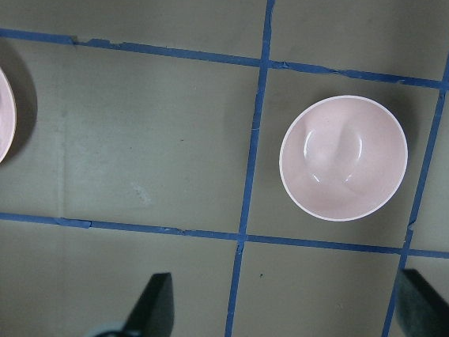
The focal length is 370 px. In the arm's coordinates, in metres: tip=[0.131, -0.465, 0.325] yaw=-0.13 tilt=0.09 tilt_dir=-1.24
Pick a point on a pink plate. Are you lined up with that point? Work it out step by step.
Pink plate: pixel (343, 155)
Where the gripper would land: (254, 149)
Gap right in the image ~ 0.117 m
Gap up in the image ~ -0.011 m
Image right, in the arm's axes = (cos(yaw), sin(yaw)) = (cos(-0.13), sin(-0.13)) = (0.992, -0.130)
Image up, in the arm's axes = (-sin(yaw), cos(yaw)) = (0.130, 0.992)
Move = gap right * image right + gap up * image up = 0.117 * (0.992, -0.130) + (-0.011) * (0.130, 0.992) = (0.115, -0.026) m
New position = tip + move = (0.131, -0.465) + (0.115, -0.026) = (0.246, -0.491) m
Length of the move = sqrt(0.115**2 + (-0.026)**2) = 0.118 m
Lined up (within 0.02 m)? 0.118 >= 0.02, so no
